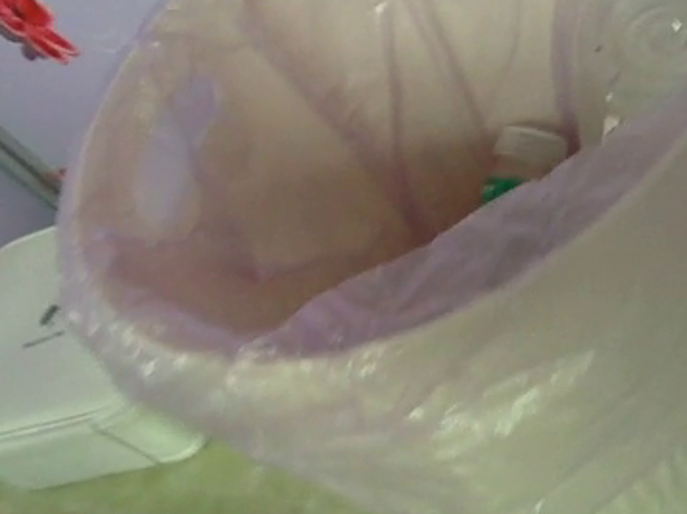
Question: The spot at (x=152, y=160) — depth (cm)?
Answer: 33.1 cm

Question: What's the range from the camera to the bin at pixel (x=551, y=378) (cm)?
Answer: 18.9 cm

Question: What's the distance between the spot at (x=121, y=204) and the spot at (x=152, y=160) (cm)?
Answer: 3.3 cm

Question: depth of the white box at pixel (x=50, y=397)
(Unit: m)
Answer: 0.569 m

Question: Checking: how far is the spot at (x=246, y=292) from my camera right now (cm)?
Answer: 37.7 cm

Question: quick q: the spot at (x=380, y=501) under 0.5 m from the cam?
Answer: yes

